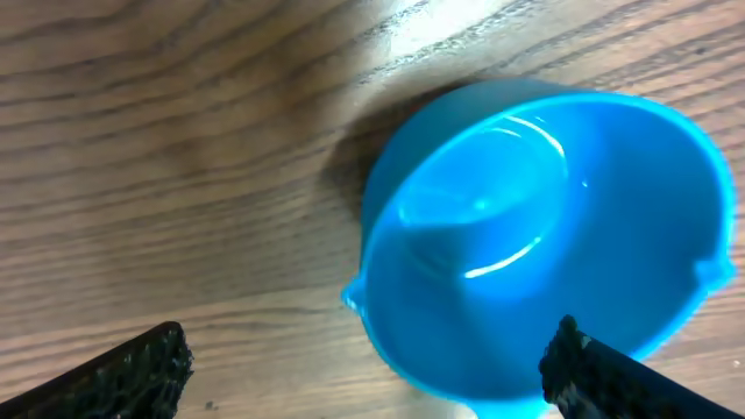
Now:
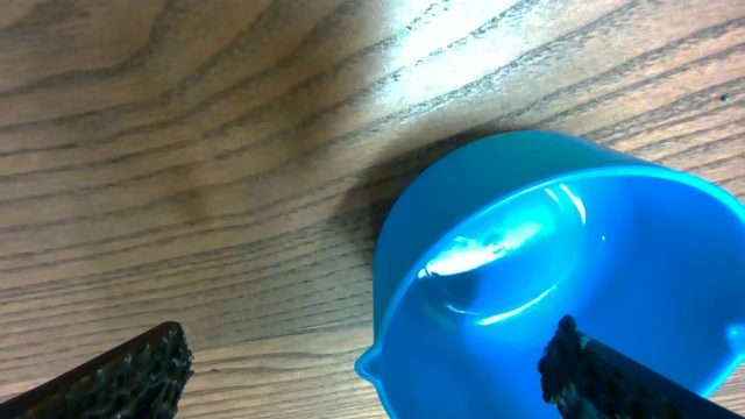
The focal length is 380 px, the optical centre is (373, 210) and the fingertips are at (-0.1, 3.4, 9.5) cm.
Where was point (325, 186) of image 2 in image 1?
[315, 139]
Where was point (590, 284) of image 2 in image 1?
[571, 233]
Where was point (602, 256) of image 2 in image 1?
[582, 201]
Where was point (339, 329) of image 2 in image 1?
[330, 285]
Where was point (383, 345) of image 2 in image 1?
[367, 275]
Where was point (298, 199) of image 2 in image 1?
[289, 152]
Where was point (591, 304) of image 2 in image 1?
[572, 252]
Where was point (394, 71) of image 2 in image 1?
[380, 22]
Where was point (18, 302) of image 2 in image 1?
[18, 255]
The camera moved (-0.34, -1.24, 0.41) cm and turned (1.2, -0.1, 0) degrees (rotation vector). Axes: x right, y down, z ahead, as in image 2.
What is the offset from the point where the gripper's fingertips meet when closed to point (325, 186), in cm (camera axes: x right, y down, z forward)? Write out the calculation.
Match in image 1: (315, 139)
Lens distortion: small
With the camera's turn undone = (315, 139) rotated by (-1.2, 0.1, 0) degrees = (316, 147)
Parallax in y = 147 - 186 = -39 px
Pixels from centre = 147 - 210 = -63 px
Depth = (focal length * move down - pixels from centre * move ahead) / parallax = (380 * (-1.24) - (-63) * 0.41) / (-39) = (-471.2 - (-25.83)) / (-39) = -445.37 / (-39) = 11.4 cm
Right of the camera = (x - centre x) * depth / focal length = (325 - 373) * 11.4 / 380 = -1.4 cm
Down from the camera = (y - centre y) * depth / focal length = (186 - 210) * 11.4 / 380 = -0.7 cm
Offset = (right, down, depth) - fingertips = (-1.4, -0.7, 11.4) - (-0.1, 3.4, 9.5) = (-1.3, -4.1, 1.9) cm
Between the fingers? no
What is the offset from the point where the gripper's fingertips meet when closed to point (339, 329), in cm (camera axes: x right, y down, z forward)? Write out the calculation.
Match in image 1: (330, 285)
Lens distortion: small
With the camera's turn undone = (330, 285) rotated by (-1.2, 0.1, 0) degrees = (330, 293)
Parallax in y = 293 - 329 = -36 px
Pixels from centre = 293 - 210 = 83 px
Depth = (focal length * move down - pixels from centre * move ahead) / parallax = (380 * (-1.24) - 83 * 0.41) / (-36) = (-471.2 - 34.03) / (-36) = -505.23 / (-36) = 14.0 cm
Right of the camera = (x - centre x) * depth / focal length = (339 - 373) * 14.0 / 380 = -1.3 cm
Down from the camera = (y - centre y) * depth / focal length = (329 - 210) * 14.0 / 380 = 4.4 cm
Offset = (right, down, depth) - fingertips = (-1.3, 4.4, 14.0) - (-0.1, 3.4, 9.5) = (-1.2, 1.0, 4.5) cm
Between the fingers? no
